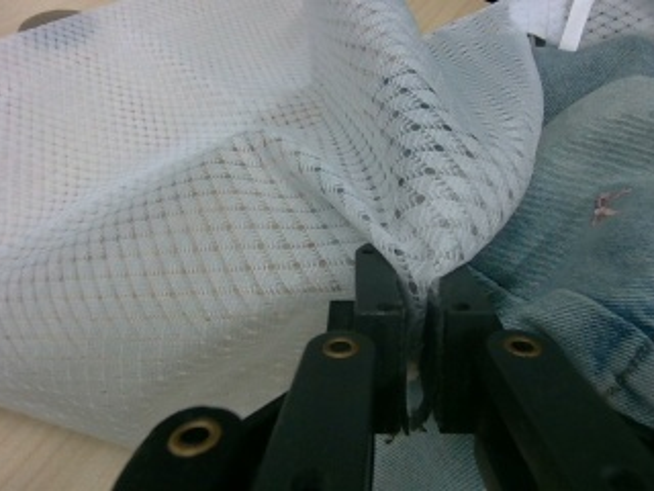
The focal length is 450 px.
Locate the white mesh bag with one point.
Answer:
[189,205]

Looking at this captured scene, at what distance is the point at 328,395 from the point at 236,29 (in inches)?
12.71

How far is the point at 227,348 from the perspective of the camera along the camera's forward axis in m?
0.14

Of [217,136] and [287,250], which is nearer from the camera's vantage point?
[287,250]

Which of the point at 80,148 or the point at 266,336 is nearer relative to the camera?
the point at 266,336

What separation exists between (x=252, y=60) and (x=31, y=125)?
0.449 feet

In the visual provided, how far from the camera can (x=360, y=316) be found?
7.7cm

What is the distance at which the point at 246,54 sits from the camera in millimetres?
308

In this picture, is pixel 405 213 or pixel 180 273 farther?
pixel 180 273

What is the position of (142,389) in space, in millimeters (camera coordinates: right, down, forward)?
(-62, 48, 155)

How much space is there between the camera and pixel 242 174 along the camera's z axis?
0.483 ft

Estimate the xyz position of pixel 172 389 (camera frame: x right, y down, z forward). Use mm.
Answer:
(-51, 48, 153)

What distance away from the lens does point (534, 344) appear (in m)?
0.07

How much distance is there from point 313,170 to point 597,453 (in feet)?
0.32

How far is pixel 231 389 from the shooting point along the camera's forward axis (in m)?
0.15

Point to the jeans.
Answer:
(652, 228)

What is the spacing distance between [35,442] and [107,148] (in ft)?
0.51

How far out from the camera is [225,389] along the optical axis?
149 mm

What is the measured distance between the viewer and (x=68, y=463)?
0.597 ft
